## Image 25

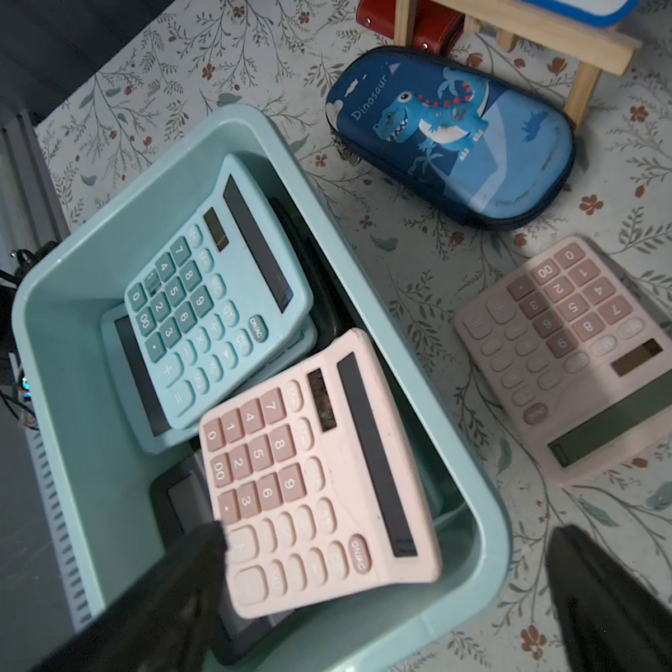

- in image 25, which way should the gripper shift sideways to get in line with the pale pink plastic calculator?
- right
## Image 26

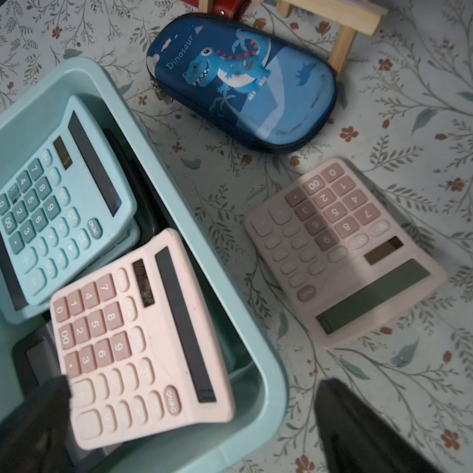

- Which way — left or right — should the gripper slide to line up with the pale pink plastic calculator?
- right
